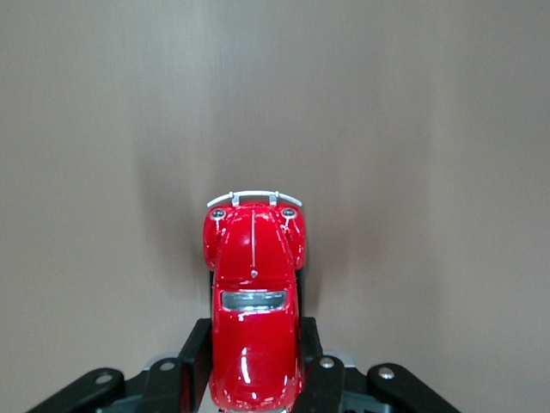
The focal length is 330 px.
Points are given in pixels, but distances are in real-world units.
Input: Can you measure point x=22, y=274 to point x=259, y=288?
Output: Approximately 5 inches.
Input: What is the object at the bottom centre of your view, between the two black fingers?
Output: It's a small toy car.
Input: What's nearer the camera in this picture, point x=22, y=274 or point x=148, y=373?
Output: Point x=148, y=373.
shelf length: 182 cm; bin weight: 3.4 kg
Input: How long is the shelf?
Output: 182 cm
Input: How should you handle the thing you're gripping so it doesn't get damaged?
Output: Hold it by its sides with gentle, steady pressure so you don't scratch the paint or bend the bumper.
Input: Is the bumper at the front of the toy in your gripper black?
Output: No, it's silver.
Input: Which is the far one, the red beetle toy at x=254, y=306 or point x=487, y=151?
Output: Point x=487, y=151.
